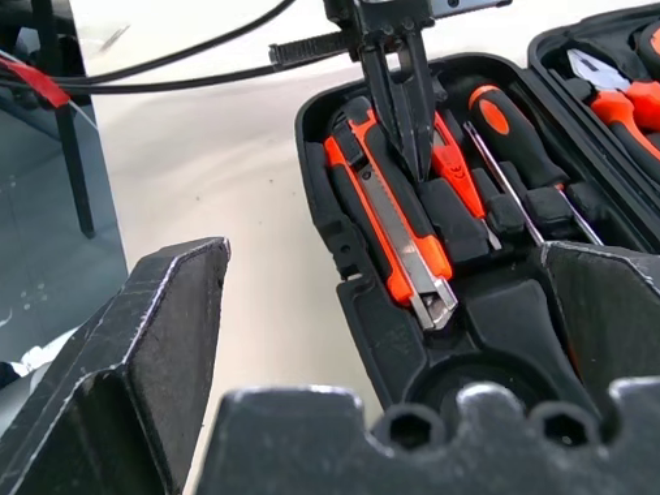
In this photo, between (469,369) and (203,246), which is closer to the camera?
(203,246)

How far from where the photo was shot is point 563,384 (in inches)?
7.57

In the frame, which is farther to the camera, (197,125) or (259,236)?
(197,125)

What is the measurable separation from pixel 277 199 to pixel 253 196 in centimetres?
1.6

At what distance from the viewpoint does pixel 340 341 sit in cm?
24.5

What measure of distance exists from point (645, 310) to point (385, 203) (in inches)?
7.40

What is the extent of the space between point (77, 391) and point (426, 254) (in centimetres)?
19.0

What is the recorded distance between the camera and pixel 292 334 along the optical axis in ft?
0.823

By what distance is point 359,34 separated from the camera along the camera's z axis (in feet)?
0.760

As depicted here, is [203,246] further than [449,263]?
No

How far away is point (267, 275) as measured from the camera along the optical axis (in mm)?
272

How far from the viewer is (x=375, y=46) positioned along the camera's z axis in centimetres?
23.3

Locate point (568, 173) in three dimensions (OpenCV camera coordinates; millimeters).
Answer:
(122, -38, 259)

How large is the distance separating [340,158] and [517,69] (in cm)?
12.0

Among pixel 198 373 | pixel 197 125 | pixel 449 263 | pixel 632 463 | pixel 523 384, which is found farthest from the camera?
pixel 197 125

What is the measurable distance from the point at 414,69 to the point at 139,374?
213mm

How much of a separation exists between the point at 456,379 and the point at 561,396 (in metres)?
0.040

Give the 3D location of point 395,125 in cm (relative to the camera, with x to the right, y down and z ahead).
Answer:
(3.2, -6.1, 25.4)

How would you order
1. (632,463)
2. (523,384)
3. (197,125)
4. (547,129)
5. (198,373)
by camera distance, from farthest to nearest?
(197,125), (547,129), (523,384), (198,373), (632,463)

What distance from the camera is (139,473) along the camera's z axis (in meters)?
0.065

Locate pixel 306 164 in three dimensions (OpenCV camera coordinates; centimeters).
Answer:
(-1.2, -4.4, 27.2)

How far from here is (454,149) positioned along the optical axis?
27.3 centimetres

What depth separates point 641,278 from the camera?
6.9 cm
